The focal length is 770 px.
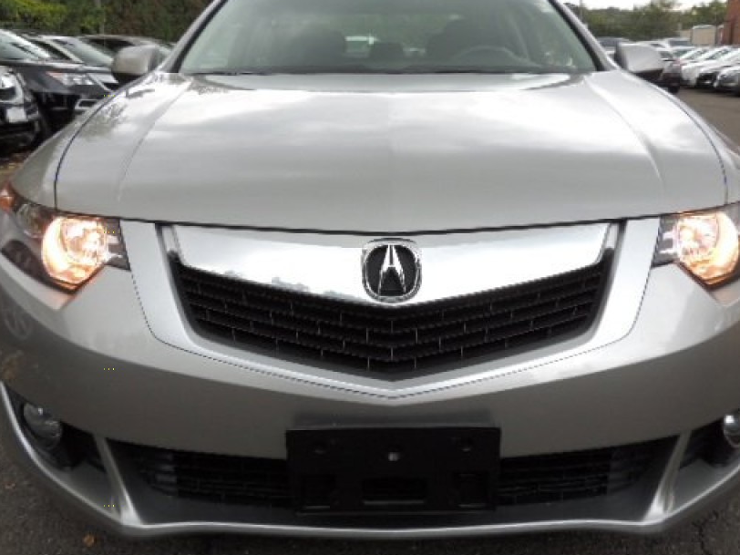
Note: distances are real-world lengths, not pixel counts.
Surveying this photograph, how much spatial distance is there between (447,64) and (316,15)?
1.87 feet

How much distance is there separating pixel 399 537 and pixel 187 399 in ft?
1.58

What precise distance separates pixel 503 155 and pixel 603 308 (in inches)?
15.2

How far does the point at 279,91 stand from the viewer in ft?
6.99

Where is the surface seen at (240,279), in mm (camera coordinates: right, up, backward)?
(-243, -3, -1445)

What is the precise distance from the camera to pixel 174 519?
60.6 inches

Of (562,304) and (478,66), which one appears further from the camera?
(478,66)

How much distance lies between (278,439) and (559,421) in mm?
517

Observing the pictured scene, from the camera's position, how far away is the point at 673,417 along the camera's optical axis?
1.45m

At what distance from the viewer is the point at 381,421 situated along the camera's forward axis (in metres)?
1.39

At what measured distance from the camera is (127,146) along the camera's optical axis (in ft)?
5.63

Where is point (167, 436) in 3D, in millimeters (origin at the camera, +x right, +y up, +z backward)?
(-383, -301, -1464)

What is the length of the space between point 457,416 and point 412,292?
240mm

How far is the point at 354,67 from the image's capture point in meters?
2.47

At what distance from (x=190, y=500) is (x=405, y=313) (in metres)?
0.59

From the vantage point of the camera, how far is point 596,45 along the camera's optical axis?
2702 mm

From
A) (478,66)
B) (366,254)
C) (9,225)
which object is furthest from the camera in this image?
(478,66)

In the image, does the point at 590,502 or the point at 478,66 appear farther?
the point at 478,66

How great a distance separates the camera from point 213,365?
142 cm

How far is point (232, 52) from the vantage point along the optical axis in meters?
2.68

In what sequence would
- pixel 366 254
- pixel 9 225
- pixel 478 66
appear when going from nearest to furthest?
pixel 366 254, pixel 9 225, pixel 478 66

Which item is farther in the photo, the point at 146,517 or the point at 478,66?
the point at 478,66

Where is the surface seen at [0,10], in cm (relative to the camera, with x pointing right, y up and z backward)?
(-965, 698, -2012)
